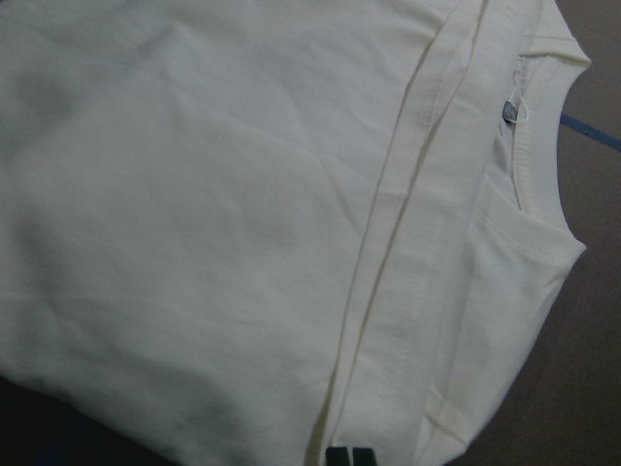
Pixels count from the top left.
- What's the distance from my viewpoint to the spot at [552, 329]? Measure in centimetres.
- 22.4 cm
- Determine whether the spot at [179, 109] or the spot at [438, 74] is closer to the camera.
- the spot at [179, 109]
- Work out how far the spot at [206, 193] is from the camera's viewpoint. Measure in centimetres.
- 19.6 cm
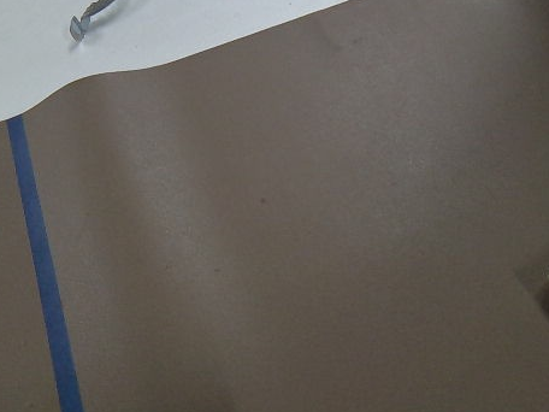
- What's the distance from my viewpoint to the spot at [242, 305]? Measure in centimetres.
- 27.7 cm
- Determine whether the spot at [547, 341] or the spot at [347, 111] is closer to the camera.
- the spot at [547, 341]
- Work out how far the spot at [306, 200] is from the camera's viewpoint. Measure in centimetres.
- 30.2 cm
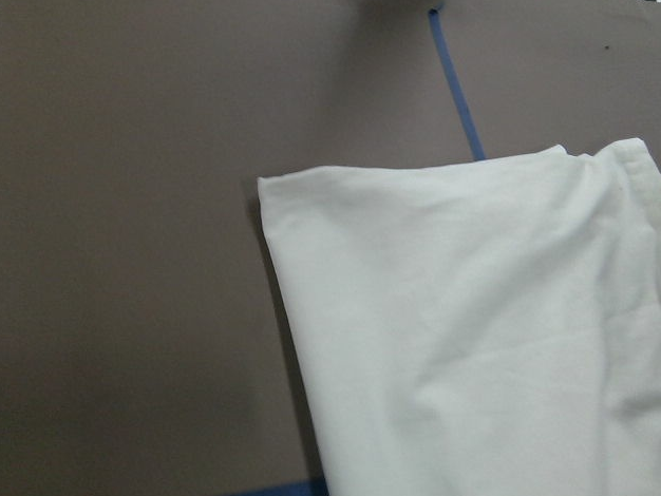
- What's the distance from my viewpoint to the spot at [587, 243]? Measure in centimetres.
- 35.1 cm
- Determine whether the spot at [271, 393] or the spot at [362, 81] is closer to the camera.
- the spot at [271, 393]
- Work out how far the spot at [16, 197] is from the camera's viewpoint. Measure in centimetres.
- 25.5 cm
